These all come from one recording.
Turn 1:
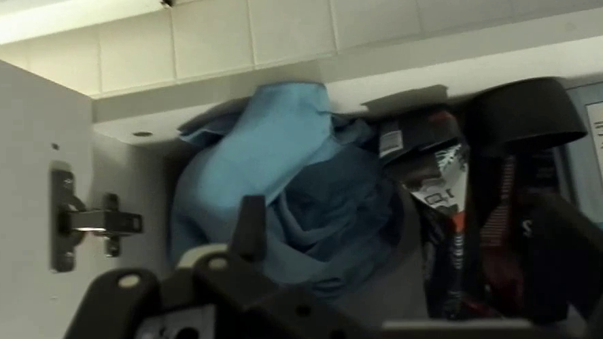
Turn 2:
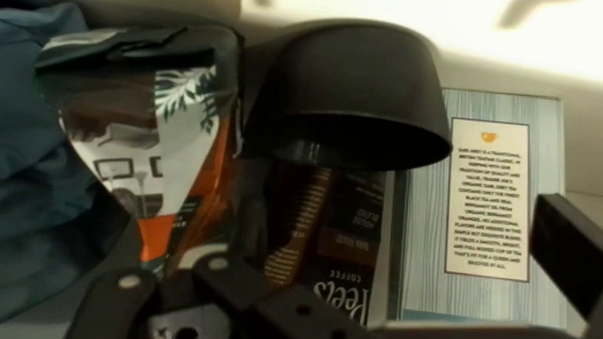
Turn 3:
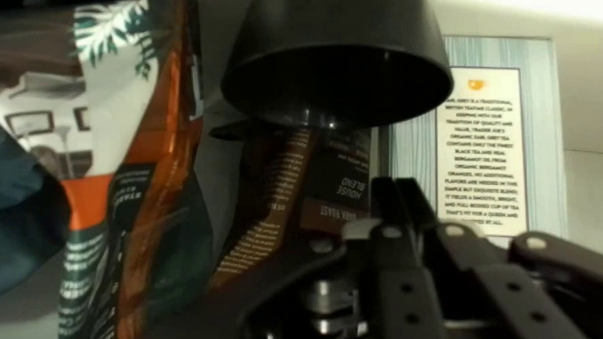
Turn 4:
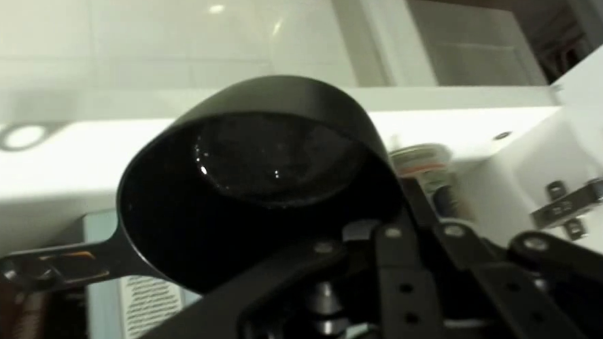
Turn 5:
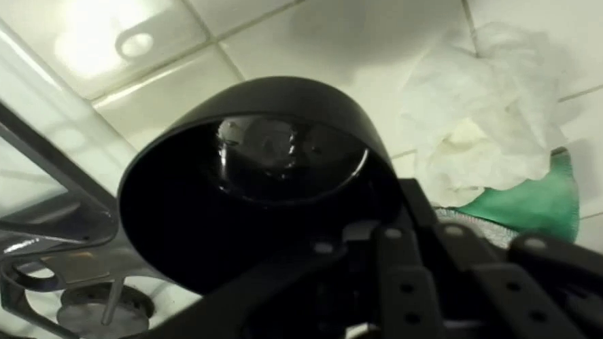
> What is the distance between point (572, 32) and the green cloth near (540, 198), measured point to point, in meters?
0.11 m
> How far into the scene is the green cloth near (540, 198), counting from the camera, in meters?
0.30 m
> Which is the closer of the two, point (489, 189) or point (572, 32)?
point (572, 32)
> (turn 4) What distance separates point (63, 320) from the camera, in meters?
0.38 m
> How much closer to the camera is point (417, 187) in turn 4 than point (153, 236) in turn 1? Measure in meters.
0.28 m
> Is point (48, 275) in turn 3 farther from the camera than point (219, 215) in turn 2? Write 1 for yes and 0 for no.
1
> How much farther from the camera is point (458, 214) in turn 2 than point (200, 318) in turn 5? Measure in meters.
0.15 m
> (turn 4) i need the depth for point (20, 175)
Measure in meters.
0.28 m
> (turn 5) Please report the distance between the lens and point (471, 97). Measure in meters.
0.24 m
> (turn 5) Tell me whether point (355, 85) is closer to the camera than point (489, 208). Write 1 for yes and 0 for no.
1
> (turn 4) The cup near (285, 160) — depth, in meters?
0.19 m
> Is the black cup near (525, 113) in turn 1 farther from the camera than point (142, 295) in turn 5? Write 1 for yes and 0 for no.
0
